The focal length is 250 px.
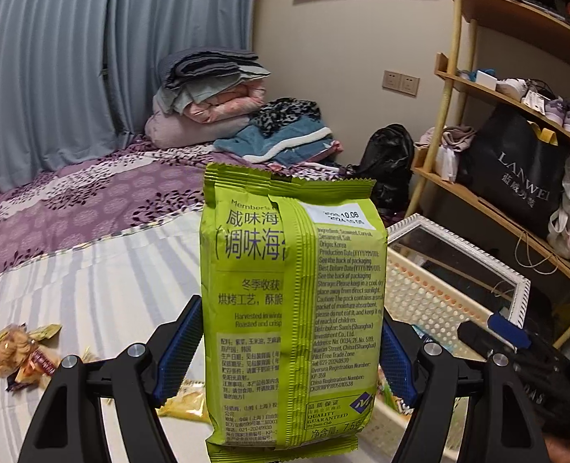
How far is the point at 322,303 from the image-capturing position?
0.088 m

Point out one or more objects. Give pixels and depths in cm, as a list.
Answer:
- yellow packet (184,404): 21.1 cm
- basket (421,292): 29.6 cm
- tall green seaweed bag (289,313): 8.5 cm

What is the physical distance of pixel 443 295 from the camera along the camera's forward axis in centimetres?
27.1

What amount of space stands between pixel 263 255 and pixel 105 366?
70 mm

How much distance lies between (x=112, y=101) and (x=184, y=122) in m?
0.472

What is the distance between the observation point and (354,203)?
0.362 feet

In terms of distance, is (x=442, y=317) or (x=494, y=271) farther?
(x=494, y=271)

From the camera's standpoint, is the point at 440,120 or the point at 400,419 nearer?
the point at 400,419

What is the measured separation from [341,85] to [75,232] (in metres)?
1.295

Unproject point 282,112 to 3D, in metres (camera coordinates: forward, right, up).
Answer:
(1.198, -0.009, 0.604)

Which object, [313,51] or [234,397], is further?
[313,51]

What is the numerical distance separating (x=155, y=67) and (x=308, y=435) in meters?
1.748

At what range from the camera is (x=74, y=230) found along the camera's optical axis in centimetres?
58.8

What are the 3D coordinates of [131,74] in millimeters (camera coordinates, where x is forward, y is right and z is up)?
(1045, -871, 896)

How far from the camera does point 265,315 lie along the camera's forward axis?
0.083 metres

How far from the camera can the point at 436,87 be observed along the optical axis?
75.7 centimetres

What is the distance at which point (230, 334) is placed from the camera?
80 millimetres

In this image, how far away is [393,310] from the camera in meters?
0.337
